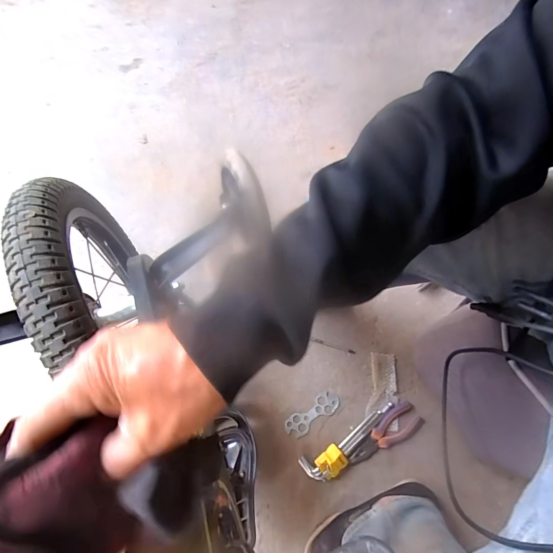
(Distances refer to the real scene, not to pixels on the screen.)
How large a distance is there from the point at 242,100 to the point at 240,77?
100mm

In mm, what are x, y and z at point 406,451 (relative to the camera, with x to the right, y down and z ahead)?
(263, 355, 650)

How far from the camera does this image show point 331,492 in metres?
0.64

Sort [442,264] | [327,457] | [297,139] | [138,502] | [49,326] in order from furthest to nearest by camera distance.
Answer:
1. [297,139]
2. [327,457]
3. [442,264]
4. [49,326]
5. [138,502]

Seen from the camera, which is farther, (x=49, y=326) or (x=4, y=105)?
(x=4, y=105)

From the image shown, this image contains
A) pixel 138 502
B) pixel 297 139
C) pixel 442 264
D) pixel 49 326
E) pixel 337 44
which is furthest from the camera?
pixel 337 44

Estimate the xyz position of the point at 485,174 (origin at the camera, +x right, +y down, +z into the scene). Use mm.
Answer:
(138, -68, 212)

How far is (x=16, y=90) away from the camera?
0.98m

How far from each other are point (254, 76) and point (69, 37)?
60.6cm

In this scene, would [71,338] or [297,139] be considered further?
[297,139]

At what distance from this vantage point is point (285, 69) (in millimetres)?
1052

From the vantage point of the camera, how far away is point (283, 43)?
1.13 meters

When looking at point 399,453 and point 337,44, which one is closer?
point 399,453

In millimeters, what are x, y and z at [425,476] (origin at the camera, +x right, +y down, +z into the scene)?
(292, 393, 630)

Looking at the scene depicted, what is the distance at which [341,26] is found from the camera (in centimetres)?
108.9

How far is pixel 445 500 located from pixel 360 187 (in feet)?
2.19

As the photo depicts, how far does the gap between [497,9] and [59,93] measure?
1537mm

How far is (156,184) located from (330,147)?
1.688ft

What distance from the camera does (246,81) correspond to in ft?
3.34

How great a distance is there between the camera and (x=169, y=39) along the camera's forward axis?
3.524ft

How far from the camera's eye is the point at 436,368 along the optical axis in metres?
0.71

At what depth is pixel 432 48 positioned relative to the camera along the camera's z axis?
1.10 m

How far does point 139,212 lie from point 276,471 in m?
0.68
